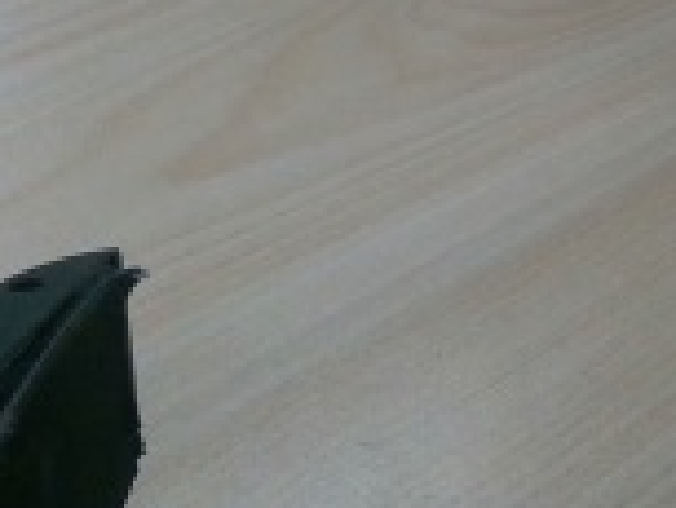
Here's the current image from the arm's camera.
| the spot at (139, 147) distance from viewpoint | 198 millimeters |
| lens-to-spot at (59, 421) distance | 82 millimeters |
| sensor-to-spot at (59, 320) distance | 85 millimeters |
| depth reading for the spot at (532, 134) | 204 millimeters |
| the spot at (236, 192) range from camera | 190 millimeters |
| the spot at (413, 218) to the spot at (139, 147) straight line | 57 millimeters |
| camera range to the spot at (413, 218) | 187 millimeters |
